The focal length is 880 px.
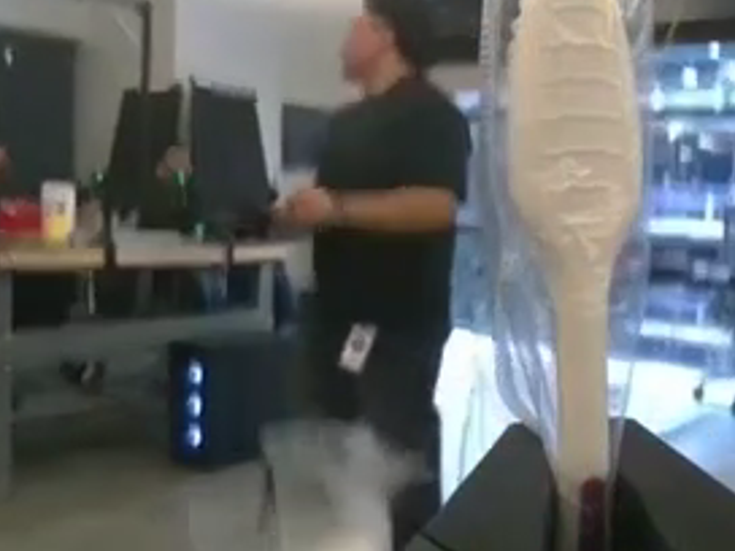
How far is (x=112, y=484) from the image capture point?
10.723ft

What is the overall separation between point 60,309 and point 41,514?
740mm

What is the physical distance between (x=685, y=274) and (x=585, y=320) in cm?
475.8

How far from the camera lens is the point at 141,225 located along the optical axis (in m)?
3.891

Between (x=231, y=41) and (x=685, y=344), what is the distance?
2802 millimetres

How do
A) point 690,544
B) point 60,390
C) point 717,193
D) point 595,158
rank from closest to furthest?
point 690,544 < point 595,158 < point 60,390 < point 717,193

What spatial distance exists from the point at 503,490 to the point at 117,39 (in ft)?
14.602

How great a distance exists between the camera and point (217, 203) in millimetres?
4014

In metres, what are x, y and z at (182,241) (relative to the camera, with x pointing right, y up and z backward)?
(-0.733, 0.135, -3.718)

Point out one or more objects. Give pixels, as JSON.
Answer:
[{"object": "clear wrapper", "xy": [574, 58]}]

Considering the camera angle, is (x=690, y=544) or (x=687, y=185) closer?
(x=690, y=544)

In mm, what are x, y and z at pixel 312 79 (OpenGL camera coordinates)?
(-275, 1048, -4807)

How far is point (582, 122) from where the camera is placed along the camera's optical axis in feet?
0.296

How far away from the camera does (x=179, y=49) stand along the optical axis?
4.388m

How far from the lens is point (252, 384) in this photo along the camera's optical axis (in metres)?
3.535

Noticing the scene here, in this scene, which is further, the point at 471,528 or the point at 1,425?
the point at 1,425

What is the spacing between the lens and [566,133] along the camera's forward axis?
0.297ft

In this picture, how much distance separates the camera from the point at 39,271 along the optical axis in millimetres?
3225
